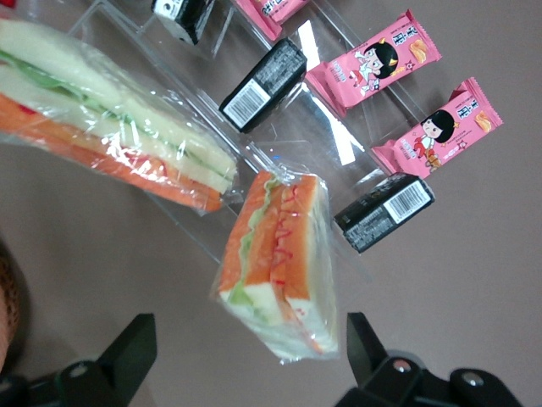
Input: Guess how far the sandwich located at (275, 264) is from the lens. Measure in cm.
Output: 15.6
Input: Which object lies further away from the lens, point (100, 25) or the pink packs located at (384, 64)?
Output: point (100, 25)
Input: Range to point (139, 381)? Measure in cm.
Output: 12.2
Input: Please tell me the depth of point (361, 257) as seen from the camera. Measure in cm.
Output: 40.6
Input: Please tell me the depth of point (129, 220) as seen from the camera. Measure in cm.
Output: 40.0
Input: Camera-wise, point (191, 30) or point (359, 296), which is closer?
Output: point (191, 30)
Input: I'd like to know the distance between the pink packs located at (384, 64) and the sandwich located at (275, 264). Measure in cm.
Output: 24.5
